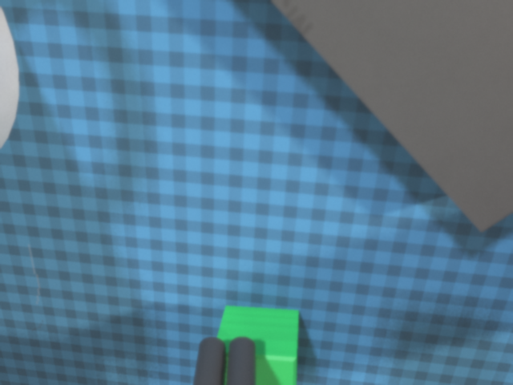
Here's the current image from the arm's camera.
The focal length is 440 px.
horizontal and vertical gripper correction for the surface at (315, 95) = 2.4 centimeters right, then 7.0 centimeters up
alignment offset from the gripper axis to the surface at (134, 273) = 3.4 centimeters left, then 0.7 centimeters up
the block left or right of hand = right
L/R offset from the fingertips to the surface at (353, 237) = 3.8 centimeters right
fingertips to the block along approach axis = 0.8 centimeters
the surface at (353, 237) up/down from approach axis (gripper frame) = 2.7 centimeters up
